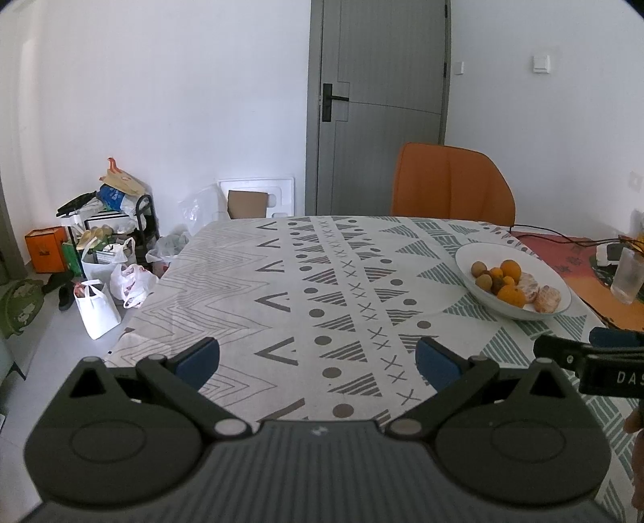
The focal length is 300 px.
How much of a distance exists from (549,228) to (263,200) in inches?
60.79

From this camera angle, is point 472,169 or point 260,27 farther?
point 260,27

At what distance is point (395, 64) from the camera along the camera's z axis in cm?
146.8

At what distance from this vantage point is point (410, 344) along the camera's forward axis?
0.320 m

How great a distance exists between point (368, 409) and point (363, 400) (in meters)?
0.011

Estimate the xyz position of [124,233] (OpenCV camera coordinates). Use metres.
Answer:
(-1.201, -0.221, 1.547)

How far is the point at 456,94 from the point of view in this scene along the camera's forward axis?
4.894 feet

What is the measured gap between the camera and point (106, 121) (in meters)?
1.397

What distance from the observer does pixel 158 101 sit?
141.6 cm

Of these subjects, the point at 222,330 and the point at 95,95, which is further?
the point at 95,95

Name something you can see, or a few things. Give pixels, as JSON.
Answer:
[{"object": "glass", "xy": [626, 276]}]

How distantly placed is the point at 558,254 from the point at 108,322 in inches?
71.77

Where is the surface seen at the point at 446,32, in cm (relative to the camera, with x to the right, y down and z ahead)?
(81.6, -152.9, 134.7)

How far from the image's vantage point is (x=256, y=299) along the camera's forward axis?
376mm

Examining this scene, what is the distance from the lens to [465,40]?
1229 mm

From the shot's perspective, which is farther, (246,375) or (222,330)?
(222,330)

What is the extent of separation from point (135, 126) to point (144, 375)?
6.562 ft

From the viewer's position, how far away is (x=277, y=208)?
1830 millimetres
